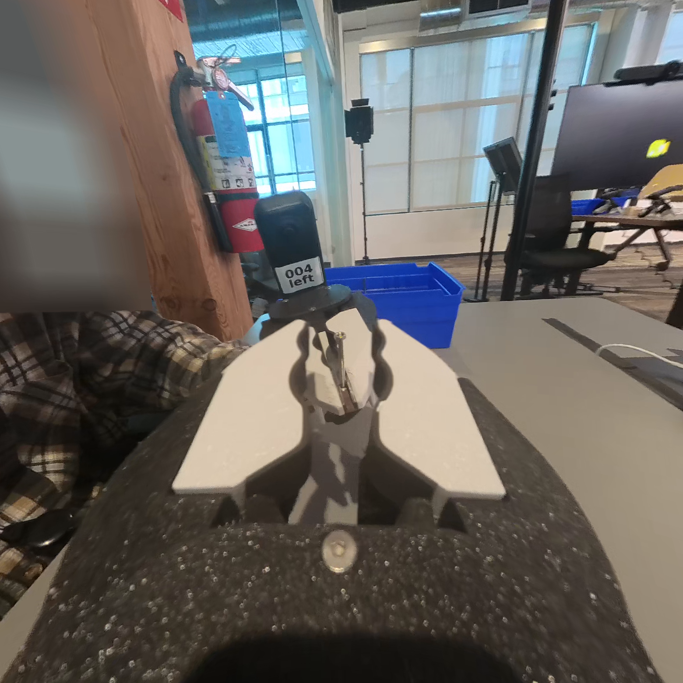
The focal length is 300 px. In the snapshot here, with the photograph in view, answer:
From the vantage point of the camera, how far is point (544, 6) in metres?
3.186

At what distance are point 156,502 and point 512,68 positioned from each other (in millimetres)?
5808

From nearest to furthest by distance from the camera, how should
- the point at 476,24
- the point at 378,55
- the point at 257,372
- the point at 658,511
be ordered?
the point at 257,372
the point at 658,511
the point at 476,24
the point at 378,55

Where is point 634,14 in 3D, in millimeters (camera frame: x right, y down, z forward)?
(3238, -3609, 3366)

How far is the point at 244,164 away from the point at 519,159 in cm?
156.3

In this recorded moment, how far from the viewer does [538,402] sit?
349 millimetres

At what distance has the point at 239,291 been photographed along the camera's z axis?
847 mm

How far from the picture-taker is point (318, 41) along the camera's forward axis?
9.605 ft

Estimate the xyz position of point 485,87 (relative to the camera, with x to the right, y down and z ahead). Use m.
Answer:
(1.934, -3.426, 4.080)

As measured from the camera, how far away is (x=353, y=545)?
0.050 metres

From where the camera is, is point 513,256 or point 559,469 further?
point 513,256

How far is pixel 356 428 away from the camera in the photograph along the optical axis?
0.332 metres

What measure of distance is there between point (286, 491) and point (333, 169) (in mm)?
4855

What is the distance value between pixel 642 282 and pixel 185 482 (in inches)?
179.29

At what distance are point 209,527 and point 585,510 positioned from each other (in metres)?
0.294

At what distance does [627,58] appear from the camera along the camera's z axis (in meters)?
3.535

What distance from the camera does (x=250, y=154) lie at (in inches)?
25.61

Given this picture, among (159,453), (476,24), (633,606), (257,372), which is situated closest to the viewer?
(159,453)

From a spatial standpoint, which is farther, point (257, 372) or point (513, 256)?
point (513, 256)

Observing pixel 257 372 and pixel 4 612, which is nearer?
pixel 257 372

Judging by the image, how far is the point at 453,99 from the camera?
4.157 meters

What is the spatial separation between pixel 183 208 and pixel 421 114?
4.859 metres

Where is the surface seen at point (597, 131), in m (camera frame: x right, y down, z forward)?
(2.652, -2.176, 3.139)
